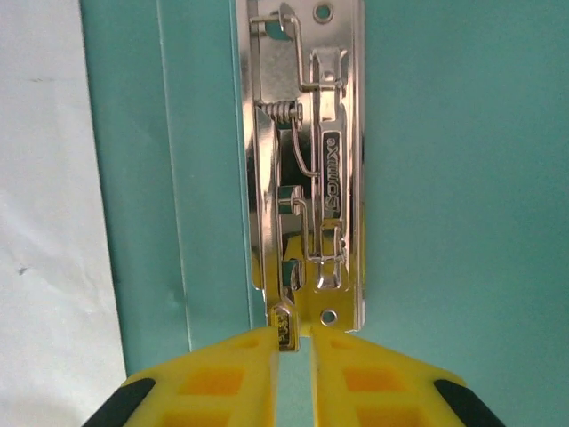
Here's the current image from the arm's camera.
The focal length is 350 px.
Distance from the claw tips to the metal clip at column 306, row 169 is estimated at 4.8 centimetres.
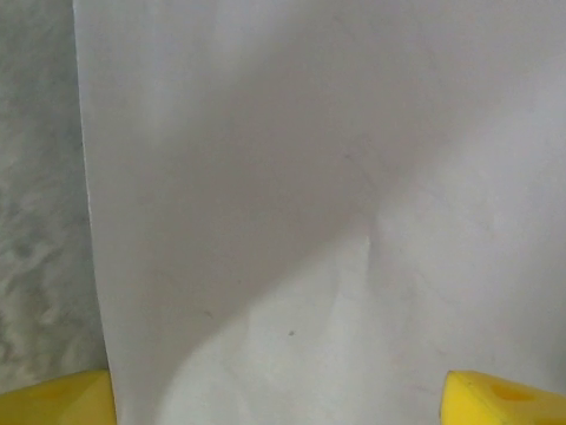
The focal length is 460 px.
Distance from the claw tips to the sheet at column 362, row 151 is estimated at 5.8 centimetres.
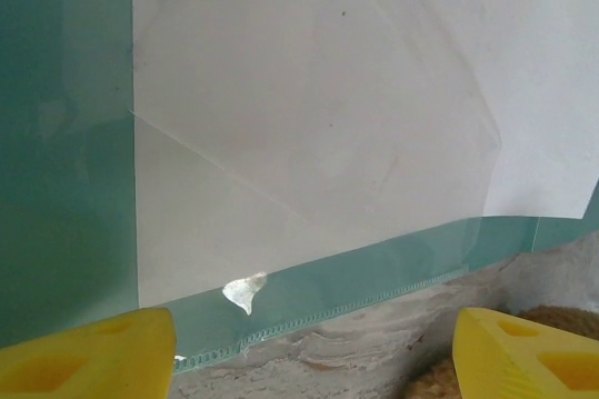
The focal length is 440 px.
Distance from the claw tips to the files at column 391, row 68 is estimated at 9.0 centimetres.
